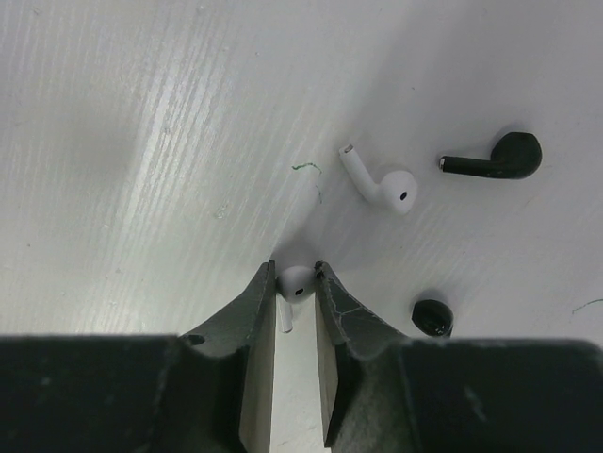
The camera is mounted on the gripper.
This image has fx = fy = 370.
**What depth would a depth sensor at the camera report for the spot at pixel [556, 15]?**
11.6 centimetres

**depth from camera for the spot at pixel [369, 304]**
15.8 centimetres

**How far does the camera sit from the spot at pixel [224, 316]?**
9.0 centimetres

